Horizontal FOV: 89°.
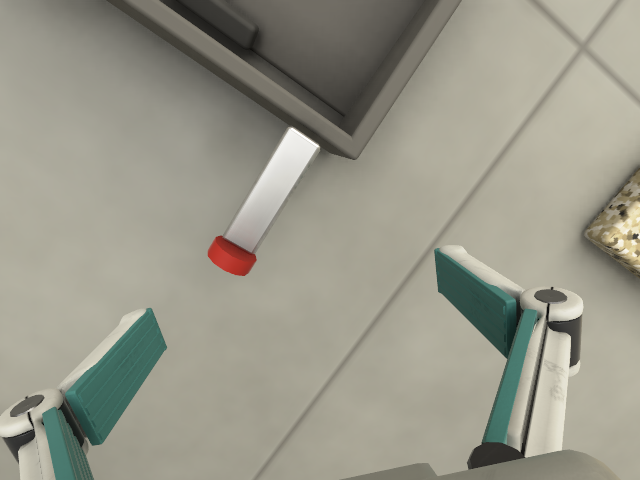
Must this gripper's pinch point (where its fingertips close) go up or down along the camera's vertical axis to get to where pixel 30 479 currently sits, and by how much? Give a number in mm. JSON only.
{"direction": "down", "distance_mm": 33}

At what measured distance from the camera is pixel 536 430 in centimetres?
7.2

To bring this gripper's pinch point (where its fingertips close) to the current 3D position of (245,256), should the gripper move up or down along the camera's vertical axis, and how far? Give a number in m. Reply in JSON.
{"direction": "up", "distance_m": 0.023}

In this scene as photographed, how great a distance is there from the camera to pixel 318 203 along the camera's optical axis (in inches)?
9.93

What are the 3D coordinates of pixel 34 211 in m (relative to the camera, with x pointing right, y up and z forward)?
(-0.207, 0.021, 0.238)

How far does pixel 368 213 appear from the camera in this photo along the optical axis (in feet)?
0.844

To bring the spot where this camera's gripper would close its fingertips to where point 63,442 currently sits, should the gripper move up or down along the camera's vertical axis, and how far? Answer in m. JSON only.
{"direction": "down", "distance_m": 0.025}

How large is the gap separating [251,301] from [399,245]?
0.130 meters

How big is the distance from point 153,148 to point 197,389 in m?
0.206

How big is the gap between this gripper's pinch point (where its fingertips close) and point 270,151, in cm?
12.0

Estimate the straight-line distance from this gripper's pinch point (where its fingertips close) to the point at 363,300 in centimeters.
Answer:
12.1

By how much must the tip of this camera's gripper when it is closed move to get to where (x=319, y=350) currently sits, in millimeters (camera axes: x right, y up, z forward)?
(11, -67, 120)

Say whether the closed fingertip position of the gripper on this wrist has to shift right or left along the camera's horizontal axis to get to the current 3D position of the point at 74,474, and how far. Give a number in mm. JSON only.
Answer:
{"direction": "left", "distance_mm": 48}

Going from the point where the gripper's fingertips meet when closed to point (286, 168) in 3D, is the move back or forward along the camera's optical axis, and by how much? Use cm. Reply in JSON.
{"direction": "back", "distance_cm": 3.6}

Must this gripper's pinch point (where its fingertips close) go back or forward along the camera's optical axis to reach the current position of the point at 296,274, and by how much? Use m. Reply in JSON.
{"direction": "forward", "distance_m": 0.098}

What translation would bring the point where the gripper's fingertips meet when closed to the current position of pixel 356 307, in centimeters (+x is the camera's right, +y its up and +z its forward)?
(4.2, -2.8, 11.0)

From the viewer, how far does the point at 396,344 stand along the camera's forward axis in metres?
0.293

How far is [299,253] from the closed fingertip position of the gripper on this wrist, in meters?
0.095

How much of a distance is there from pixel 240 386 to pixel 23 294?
18.6 centimetres

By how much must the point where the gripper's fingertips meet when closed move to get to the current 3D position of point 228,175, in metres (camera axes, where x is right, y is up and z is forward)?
(-0.056, 0.077, 0.072)
